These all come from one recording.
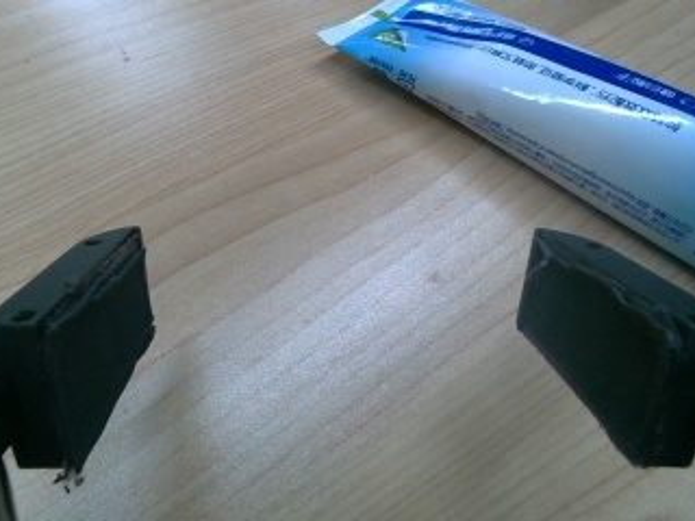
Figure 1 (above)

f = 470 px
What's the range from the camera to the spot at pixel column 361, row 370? 12.1 centimetres
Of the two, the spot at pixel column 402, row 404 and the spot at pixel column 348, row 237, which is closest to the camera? the spot at pixel column 402, row 404
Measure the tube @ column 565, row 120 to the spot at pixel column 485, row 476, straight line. 9.8 centimetres
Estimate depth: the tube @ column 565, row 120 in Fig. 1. 13.8 centimetres
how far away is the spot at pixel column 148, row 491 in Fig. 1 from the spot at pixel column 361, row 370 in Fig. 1 5.7 centimetres
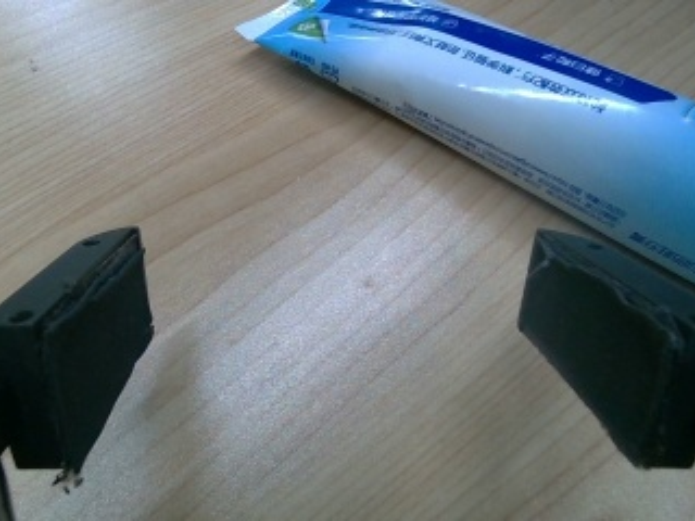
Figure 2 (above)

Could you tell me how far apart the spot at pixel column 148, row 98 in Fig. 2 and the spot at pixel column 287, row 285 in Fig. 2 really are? 8.3 centimetres
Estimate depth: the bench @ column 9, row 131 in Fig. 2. 14.1 centimetres
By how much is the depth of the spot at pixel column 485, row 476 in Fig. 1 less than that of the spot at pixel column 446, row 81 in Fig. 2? 2.1 centimetres
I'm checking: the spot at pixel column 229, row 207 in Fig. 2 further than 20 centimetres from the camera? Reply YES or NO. NO
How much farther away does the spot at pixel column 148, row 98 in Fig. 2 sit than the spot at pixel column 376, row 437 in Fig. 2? 4.2 centimetres
